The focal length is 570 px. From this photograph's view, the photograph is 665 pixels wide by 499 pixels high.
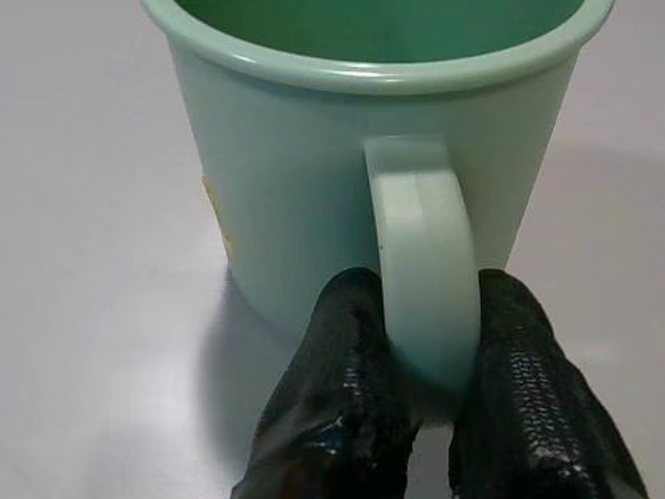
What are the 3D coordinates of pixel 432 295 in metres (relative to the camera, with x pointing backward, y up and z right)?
(-0.068, -0.006, 0.012)

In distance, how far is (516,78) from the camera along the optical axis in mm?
80

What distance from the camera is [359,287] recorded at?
78mm

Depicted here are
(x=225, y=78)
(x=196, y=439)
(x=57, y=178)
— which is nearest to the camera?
(x=225, y=78)

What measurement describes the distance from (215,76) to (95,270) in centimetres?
10.0

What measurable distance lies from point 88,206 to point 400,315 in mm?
146

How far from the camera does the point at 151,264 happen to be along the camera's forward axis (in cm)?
16.9

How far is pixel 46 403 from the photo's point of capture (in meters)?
0.14

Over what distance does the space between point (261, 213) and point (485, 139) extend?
43 mm

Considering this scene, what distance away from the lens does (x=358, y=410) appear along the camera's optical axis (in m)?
0.06

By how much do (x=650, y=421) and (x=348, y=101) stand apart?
0.392ft

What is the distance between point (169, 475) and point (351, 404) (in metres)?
0.09

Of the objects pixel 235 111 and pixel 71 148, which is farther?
pixel 71 148

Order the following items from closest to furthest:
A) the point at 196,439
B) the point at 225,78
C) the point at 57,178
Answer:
the point at 225,78 → the point at 196,439 → the point at 57,178

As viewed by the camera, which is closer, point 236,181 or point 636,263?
point 236,181

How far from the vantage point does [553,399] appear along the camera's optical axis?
0.06 metres

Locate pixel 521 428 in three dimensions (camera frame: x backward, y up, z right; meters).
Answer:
(-0.059, -0.019, 0.020)

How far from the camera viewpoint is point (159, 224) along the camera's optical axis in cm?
18.0

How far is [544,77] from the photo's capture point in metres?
0.09

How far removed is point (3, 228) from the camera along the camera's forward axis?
0.18 meters

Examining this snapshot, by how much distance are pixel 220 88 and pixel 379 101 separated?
1.05 inches

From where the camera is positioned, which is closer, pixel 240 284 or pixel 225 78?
pixel 225 78

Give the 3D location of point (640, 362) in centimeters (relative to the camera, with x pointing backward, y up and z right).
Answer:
(-15.1, -3.2, 8.6)
